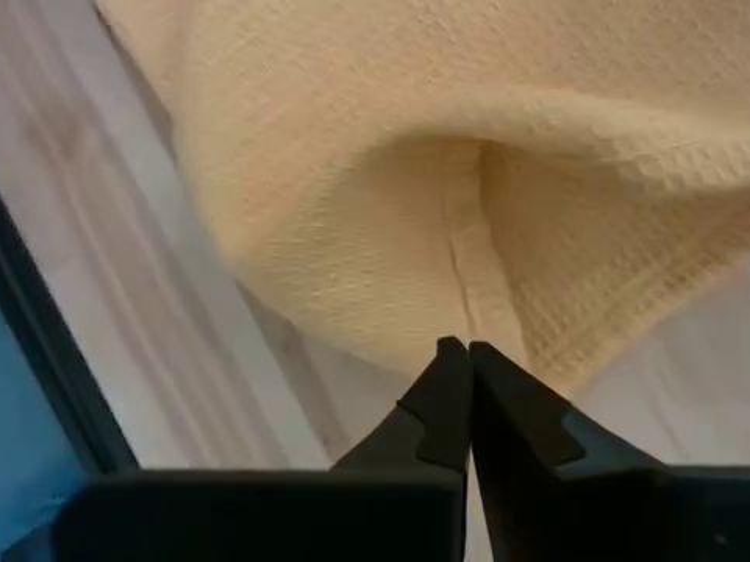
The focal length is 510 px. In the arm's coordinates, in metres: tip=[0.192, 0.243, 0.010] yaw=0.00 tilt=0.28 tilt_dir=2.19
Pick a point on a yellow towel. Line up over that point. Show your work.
Yellow towel: pixel (492, 170)
Spot straight below the gripper: (489, 338)
Error right in the image: about 0.000 m
Error up in the image: about 0.044 m
Image right, in the arm's axes = (cos(yaw), sin(yaw)) = (cos(0.00), sin(0.00)) = (1.000, 0.000)
Image up, in the arm's axes = (-sin(yaw), cos(yaw)) = (0.000, 1.000)
Move = error right * image right + error up * image up = 0.000 * (1.000, 0.000) + 0.044 * (0.000, 1.000) = (0.000, 0.044) m
Target = tip + move = (0.192, 0.243) + (0.000, 0.044) = (0.192, 0.287) m
Length of the move = sqrt(0.000^2 + 0.044^2) = 0.044 m
Lined up before the move (within 0.02 m)? 0.044 >= 0.02, so no
